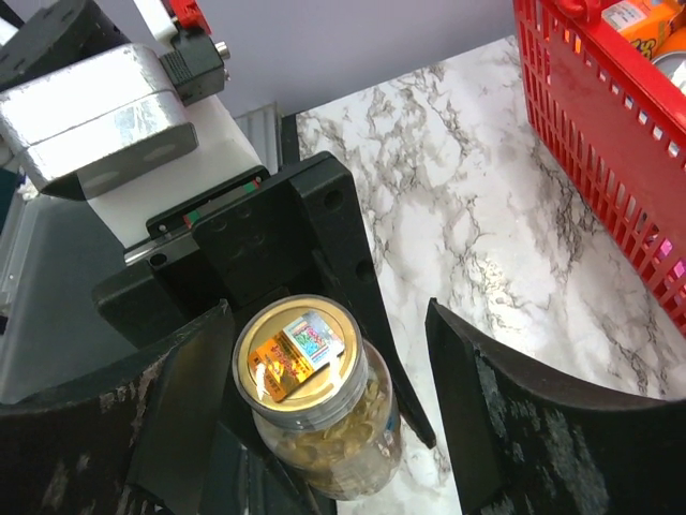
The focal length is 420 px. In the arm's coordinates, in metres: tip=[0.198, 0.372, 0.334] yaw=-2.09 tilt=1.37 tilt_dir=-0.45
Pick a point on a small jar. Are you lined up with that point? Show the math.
Small jar: pixel (315, 385)
Going straight down, the gripper lands at: (328, 315)
Gap right in the picture: about 0.005 m (measured parallel to the ground, though from here the point appears left of the landing spot)
Gap up in the picture: about -0.028 m
Picture right, in the arm's axes = (cos(yaw), sin(yaw)) = (cos(-2.09), sin(-2.09)) = (-0.496, -0.868)
Picture up, in the arm's axes = (-sin(yaw), cos(yaw)) = (0.868, -0.496)
Move = gap right * picture right + gap up * picture up = 0.005 * (-0.496, -0.868) + (-0.028) * (0.868, -0.496) = (-0.027, 0.010) m
Target = tip + move = (0.198, 0.372) + (-0.027, 0.010) = (0.171, 0.382) m
Distance to move = sqrt((-0.027)^2 + 0.010^2) = 0.029 m
Lined up (within 0.02 m)? 0.029 >= 0.02, so no
